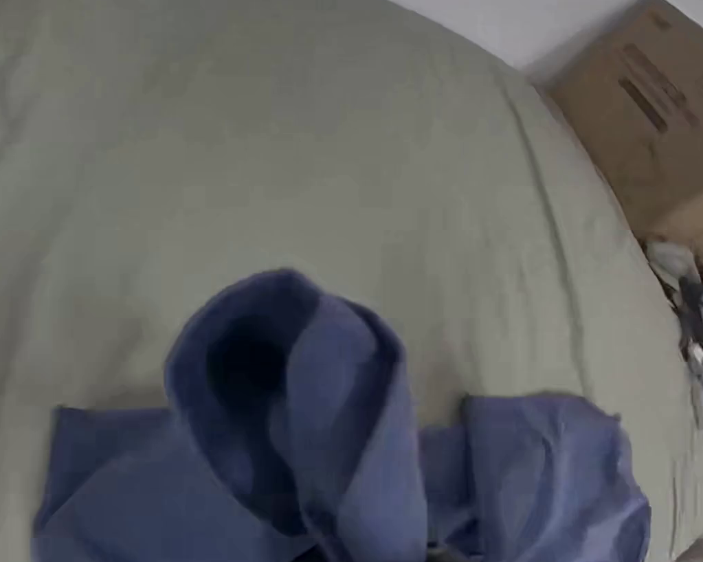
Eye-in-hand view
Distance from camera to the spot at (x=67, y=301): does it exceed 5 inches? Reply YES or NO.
YES
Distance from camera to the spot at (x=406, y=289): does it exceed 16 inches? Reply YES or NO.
NO
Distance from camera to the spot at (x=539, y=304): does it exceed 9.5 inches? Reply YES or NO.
YES
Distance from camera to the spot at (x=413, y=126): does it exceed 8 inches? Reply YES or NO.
YES
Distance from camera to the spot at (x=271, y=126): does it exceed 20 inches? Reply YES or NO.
NO
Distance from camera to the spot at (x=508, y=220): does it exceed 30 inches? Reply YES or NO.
NO
